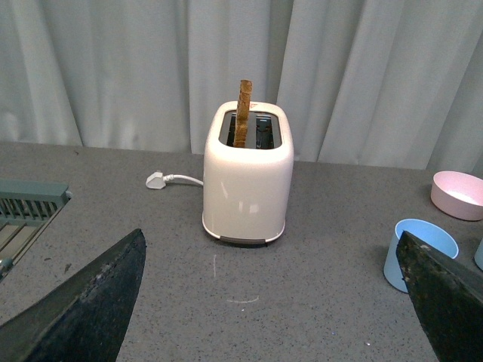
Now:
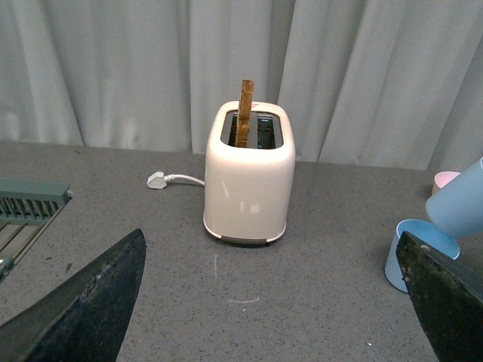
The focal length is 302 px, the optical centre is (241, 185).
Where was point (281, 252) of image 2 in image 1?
[280, 252]
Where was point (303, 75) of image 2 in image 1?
[301, 74]
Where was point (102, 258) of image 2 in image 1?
on the gripper
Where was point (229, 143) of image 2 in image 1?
[228, 143]
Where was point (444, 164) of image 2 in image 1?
[443, 164]
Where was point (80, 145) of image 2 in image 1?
[79, 145]
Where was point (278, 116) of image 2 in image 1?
[276, 116]
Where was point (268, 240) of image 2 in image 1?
[267, 240]
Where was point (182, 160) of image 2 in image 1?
[181, 160]
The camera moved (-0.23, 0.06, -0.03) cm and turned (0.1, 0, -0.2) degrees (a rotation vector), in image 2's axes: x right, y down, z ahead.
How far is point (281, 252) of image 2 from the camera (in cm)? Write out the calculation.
Match in image 1: (280, 252)
Lens distortion: small
Without the rotation = (280, 252) rotated by (-0.1, 0, 0.2) degrees = (280, 253)
Shift in x = 280 - 281 = -1 px, too small to triangulate
Depth ~ 48.1 cm
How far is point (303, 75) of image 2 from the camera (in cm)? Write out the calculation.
Match in image 1: (301, 74)
Lens distortion: small
Without the rotation = (301, 74) rotated by (-0.1, 0, 0.2) degrees = (301, 75)
Shift in x = 301 - 303 = -2 px, too small to triangulate
Depth ~ 61.1 cm
